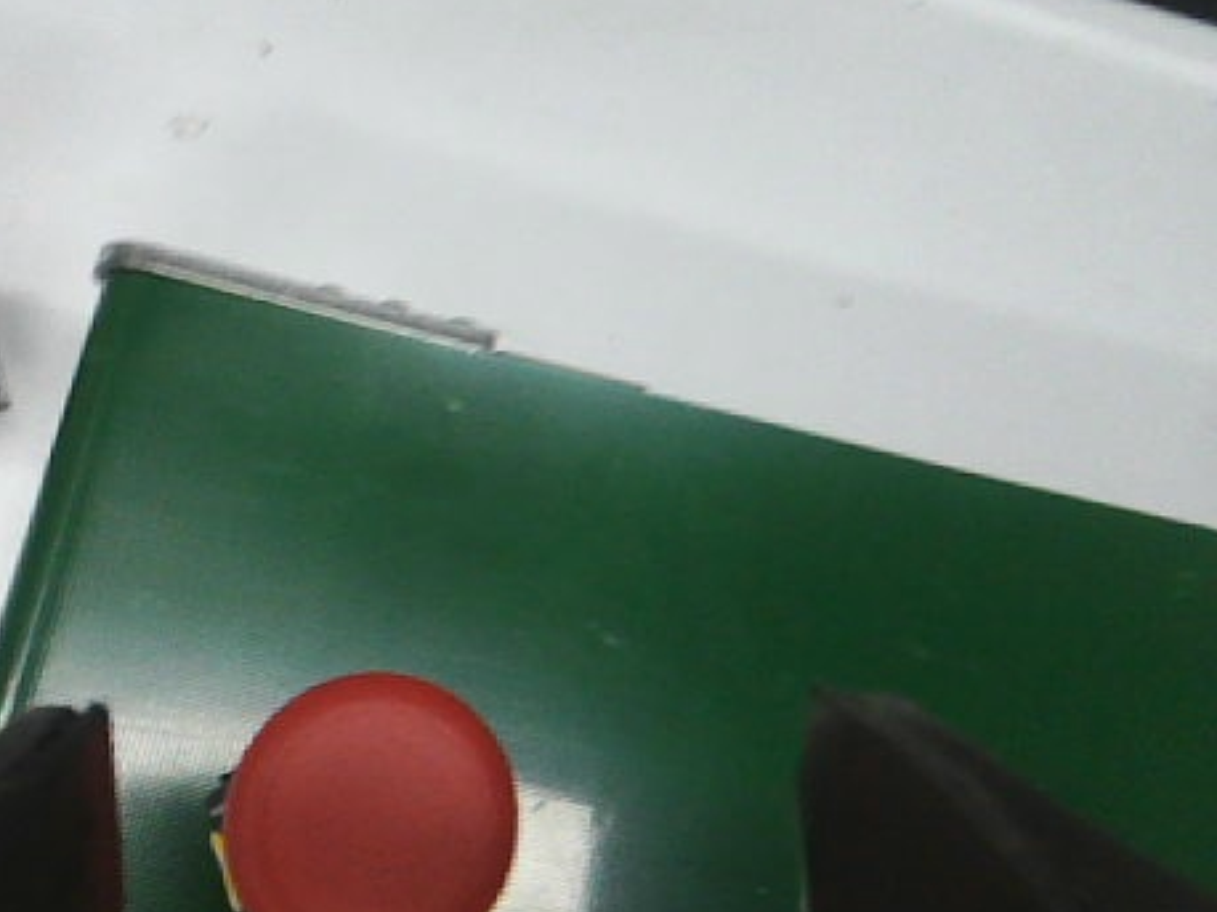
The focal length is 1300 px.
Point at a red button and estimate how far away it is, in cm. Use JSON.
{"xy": [368, 809], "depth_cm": 14.8}
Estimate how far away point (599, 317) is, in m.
0.342
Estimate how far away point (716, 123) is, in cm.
36.2
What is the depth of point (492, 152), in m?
0.350
